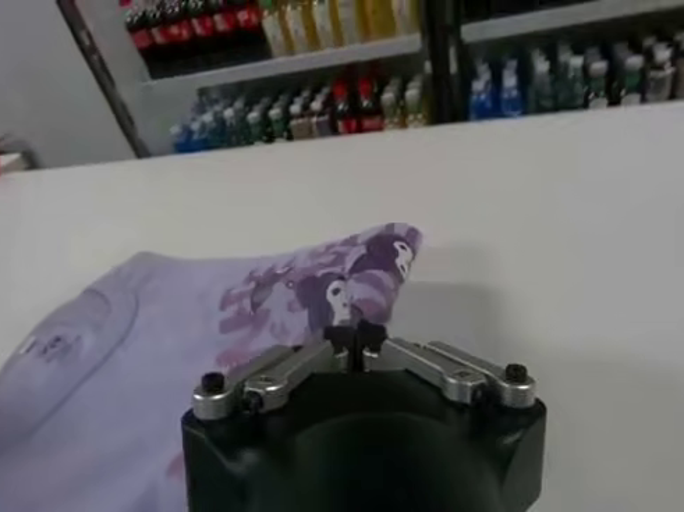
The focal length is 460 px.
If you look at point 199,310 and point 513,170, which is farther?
point 513,170

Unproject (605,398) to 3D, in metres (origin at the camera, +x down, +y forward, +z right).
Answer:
(0.069, 0.216, 0.128)

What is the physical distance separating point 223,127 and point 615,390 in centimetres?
146.3

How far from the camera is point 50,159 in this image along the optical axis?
2.593 meters

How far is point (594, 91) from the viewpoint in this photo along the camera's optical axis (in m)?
1.156

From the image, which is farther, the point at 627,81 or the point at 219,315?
the point at 627,81

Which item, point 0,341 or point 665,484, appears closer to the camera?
point 665,484

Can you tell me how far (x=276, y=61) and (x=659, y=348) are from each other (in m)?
1.274

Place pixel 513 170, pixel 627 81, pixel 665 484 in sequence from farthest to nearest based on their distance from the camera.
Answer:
pixel 627 81
pixel 513 170
pixel 665 484

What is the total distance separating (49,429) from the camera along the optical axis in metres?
0.295

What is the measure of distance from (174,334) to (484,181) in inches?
11.08

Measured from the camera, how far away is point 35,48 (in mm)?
2203

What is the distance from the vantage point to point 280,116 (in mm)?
1445

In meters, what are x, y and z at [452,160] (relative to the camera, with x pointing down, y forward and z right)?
(-0.093, 0.445, 0.107)

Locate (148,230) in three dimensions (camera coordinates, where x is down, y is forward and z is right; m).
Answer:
(-0.026, 0.477, -0.195)

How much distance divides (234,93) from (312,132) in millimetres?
430

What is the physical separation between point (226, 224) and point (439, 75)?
89.7cm

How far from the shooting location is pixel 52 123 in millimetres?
2441

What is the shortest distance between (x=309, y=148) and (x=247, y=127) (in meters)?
1.017

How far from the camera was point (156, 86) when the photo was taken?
1.462 m

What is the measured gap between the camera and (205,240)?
0.435 m

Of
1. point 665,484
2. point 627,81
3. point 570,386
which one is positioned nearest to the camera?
point 665,484

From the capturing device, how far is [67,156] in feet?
8.374
